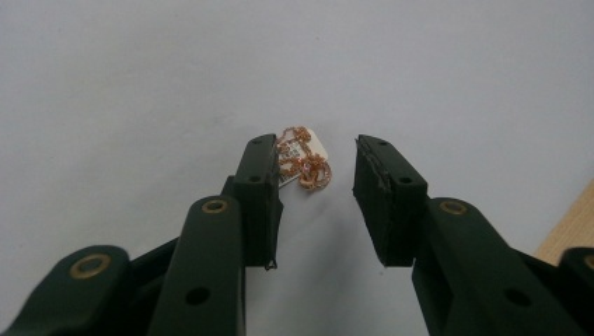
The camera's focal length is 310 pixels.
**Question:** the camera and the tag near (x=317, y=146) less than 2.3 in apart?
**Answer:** nope

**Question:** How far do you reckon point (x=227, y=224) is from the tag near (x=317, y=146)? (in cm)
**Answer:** approx 6.7 cm

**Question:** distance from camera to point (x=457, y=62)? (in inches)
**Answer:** 5.8 in or so.

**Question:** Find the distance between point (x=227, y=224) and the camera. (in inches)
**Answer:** 2.6 in or so.

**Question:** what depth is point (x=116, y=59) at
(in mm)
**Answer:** It's about 126 mm away.

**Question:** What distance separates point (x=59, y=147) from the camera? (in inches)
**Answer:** Around 4.5 in.

